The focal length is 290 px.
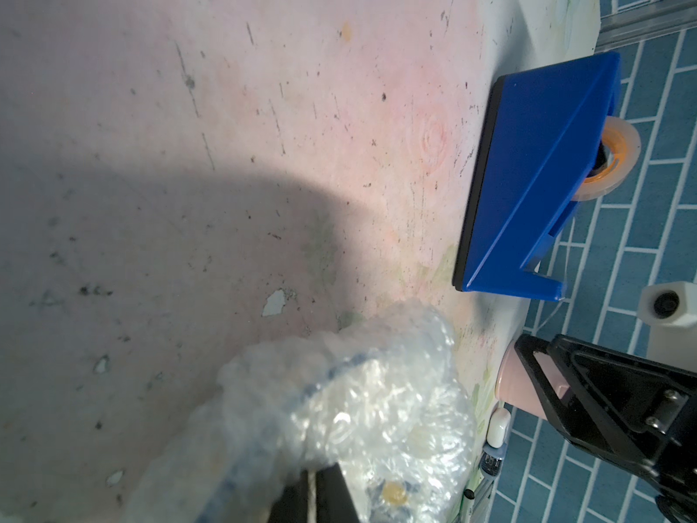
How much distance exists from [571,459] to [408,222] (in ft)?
2.021

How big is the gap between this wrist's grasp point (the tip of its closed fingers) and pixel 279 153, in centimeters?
9.3

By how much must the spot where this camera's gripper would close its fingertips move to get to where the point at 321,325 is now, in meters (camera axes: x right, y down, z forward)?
(-0.002, -0.027, 0.045)

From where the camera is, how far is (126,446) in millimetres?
79

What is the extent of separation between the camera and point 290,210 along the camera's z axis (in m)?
0.112

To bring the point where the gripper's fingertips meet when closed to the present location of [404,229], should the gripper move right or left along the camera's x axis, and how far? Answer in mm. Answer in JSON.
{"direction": "right", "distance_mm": 44}

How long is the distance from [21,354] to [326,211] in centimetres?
10.3

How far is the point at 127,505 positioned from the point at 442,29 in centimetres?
24.0

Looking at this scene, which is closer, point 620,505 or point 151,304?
point 151,304

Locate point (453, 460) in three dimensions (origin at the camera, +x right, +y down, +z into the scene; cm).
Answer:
(4.1, 7.3, 11.7)

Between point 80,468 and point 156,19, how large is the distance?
11.4 centimetres

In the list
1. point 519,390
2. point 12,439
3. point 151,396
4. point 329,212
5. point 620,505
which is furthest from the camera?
point 620,505

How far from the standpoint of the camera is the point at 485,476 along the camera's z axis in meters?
0.526

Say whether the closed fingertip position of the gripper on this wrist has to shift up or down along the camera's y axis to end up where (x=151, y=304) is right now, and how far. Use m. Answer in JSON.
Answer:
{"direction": "up", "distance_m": 0.044}

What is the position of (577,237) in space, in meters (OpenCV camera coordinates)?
(0.400, -0.038, 0.577)

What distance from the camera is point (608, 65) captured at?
0.204m

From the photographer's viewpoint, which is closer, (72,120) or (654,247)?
(72,120)

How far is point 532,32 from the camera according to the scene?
0.922 feet

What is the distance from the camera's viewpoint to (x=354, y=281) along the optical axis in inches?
5.95

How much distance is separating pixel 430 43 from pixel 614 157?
5.66 inches

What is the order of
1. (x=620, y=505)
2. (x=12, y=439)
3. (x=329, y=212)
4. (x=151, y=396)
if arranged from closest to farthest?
(x=12, y=439) → (x=151, y=396) → (x=329, y=212) → (x=620, y=505)

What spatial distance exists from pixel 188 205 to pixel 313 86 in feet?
0.207

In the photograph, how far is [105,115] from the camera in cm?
6.5

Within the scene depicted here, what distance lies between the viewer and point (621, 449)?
0.654 ft

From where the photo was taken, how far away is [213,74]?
0.272ft

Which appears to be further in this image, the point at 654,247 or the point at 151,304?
the point at 654,247

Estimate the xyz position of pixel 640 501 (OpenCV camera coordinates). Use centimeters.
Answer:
(44.9, 34.8, 49.3)
